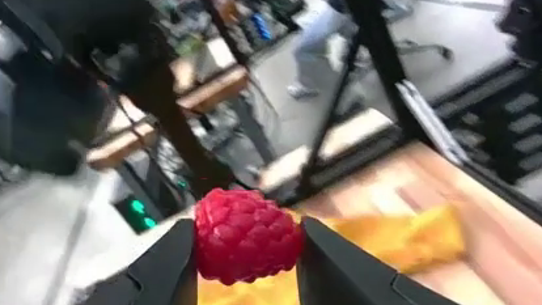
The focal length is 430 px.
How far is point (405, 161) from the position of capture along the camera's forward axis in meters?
0.758

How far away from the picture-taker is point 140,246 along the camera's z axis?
0.921 metres

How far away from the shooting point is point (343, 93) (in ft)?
2.476

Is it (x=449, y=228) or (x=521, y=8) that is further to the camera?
(x=521, y=8)

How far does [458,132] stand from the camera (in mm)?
793

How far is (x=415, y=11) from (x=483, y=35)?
1124 mm

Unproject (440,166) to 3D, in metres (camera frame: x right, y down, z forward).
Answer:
(0.263, 0.024, 0.706)

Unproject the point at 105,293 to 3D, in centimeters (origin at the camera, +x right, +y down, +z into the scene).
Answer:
(-2.6, 2.2, 6.3)

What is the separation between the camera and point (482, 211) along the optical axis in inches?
23.31

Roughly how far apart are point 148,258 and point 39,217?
482.0cm

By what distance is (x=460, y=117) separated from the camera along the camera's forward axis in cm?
78.5

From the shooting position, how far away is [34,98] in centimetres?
19.2

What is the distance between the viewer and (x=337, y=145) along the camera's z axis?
87.7cm

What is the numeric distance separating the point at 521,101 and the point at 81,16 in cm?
79.1

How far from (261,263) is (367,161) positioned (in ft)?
2.372

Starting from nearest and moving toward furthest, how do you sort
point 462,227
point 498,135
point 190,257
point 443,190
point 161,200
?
1. point 190,257
2. point 462,227
3. point 443,190
4. point 498,135
5. point 161,200

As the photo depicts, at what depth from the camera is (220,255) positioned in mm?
93

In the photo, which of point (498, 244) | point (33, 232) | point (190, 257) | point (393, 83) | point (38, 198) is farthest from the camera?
point (38, 198)

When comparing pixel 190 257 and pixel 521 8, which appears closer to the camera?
pixel 190 257

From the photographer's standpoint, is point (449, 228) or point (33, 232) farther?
point (33, 232)

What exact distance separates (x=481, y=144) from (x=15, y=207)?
5208 mm

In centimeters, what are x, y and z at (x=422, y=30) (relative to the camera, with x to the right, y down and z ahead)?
(115.7, -94.4, 350.3)

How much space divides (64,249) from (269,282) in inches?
125.57
